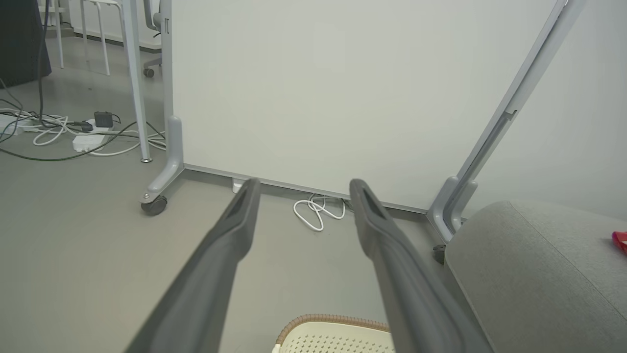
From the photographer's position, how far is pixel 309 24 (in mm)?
620

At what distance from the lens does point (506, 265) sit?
0.477m

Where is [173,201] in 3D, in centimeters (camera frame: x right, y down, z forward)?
(-45.4, 10.5, 76.6)

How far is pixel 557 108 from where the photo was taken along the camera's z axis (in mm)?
711

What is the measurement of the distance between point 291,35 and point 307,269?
2.094ft

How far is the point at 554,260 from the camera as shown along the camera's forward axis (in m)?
0.408

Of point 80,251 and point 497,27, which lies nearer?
point 80,251

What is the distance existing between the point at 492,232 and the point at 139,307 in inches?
31.12

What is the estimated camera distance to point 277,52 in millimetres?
653

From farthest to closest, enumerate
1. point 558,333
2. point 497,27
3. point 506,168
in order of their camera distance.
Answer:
point 506,168
point 497,27
point 558,333

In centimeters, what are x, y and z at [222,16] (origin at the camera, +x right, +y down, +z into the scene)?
(-23.8, -39.7, 61.1)

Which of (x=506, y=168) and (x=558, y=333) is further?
(x=506, y=168)

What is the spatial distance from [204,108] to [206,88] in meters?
0.061

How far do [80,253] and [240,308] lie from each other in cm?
41.1

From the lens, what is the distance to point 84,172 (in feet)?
2.559

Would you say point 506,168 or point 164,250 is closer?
point 164,250

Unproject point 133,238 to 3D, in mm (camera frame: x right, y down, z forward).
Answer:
(-480, 184, 622)

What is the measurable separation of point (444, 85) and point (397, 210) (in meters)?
0.536

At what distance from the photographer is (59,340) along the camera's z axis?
40.0cm

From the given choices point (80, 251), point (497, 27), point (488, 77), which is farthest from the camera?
point (488, 77)

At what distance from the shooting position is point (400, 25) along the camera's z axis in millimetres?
616

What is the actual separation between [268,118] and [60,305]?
0.644 m

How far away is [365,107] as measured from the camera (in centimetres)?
72.8
